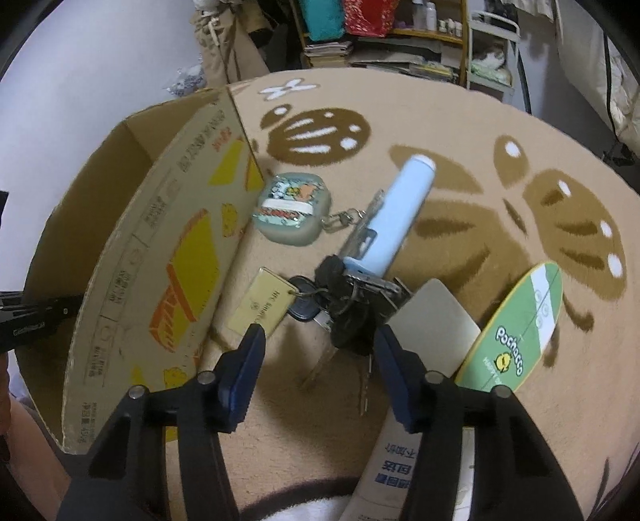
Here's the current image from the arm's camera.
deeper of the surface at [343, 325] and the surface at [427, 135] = surface at [427, 135]
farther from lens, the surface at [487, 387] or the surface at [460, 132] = surface at [460, 132]
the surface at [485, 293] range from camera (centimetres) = 14.3
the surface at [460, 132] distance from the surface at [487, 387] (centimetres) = 25.5
